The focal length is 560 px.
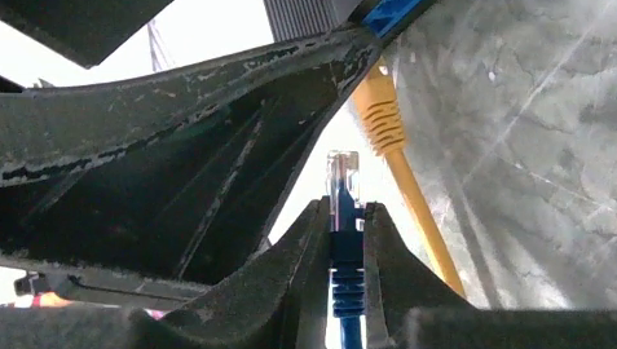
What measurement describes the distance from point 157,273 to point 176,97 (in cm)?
4.3

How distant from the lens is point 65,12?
0.604 feet

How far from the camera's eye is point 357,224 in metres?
0.14

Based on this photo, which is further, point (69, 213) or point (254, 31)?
point (254, 31)

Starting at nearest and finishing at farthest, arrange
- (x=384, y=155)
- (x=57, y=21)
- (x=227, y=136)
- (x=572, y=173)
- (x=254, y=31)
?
1. (x=572, y=173)
2. (x=227, y=136)
3. (x=384, y=155)
4. (x=57, y=21)
5. (x=254, y=31)

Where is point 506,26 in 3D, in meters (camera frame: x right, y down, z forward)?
(0.046, -0.035, 0.126)

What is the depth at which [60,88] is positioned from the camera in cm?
10.9

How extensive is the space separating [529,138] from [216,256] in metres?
0.08

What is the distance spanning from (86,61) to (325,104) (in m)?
0.10

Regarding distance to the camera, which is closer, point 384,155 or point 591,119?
point 591,119

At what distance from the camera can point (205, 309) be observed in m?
0.08

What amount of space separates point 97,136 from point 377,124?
3.26 inches

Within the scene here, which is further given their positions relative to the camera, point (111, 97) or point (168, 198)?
point (168, 198)

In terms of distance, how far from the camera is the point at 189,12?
1.511ft

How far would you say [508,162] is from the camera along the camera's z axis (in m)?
0.14

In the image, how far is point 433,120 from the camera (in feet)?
0.54

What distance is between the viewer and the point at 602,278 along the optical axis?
116 millimetres

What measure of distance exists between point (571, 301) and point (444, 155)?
0.06m

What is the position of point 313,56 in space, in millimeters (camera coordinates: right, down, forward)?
(1, -29, 136)

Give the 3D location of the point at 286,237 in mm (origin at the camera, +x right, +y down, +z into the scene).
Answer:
(-4, 12, 115)

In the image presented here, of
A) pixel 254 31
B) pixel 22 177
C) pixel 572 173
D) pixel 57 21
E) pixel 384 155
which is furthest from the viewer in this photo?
pixel 254 31

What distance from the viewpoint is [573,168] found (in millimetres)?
116

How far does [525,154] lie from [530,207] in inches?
0.52
